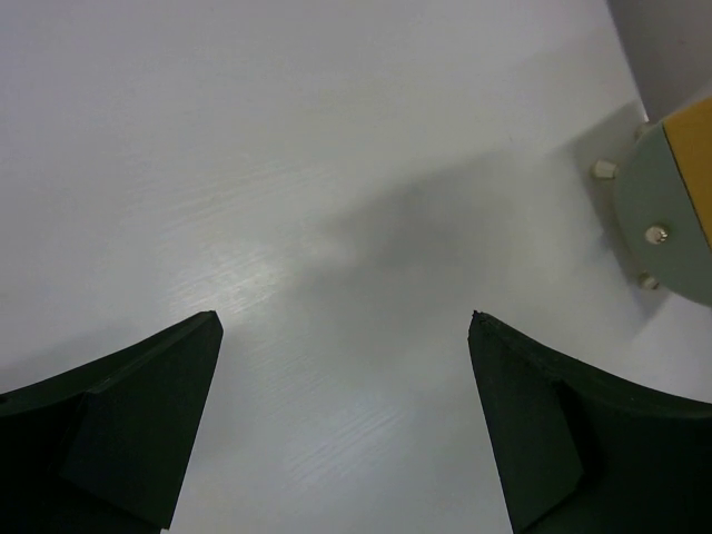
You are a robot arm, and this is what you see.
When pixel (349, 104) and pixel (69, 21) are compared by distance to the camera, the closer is pixel (69, 21).
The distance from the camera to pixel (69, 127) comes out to 26.6 cm.
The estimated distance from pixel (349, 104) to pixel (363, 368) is 21.8 cm.
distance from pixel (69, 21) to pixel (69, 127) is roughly 6.8 cm
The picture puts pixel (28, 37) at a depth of 26.1 cm.
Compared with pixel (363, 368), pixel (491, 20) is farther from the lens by 11.5 cm.
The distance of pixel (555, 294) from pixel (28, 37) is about 48.3 cm.
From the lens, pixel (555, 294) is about 46.0 cm away.
